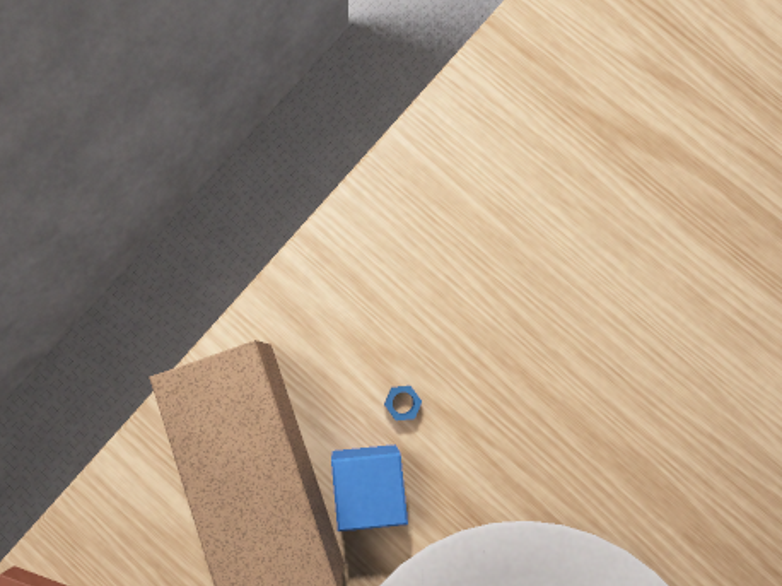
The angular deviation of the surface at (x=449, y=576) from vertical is 65 deg.
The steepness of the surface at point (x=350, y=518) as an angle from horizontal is 1 deg.
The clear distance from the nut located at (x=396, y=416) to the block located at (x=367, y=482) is 0.012 m.
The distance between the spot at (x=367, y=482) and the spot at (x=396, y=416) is 0.039 m.
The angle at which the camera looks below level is 82 deg.
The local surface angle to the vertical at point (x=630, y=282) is 90 deg.
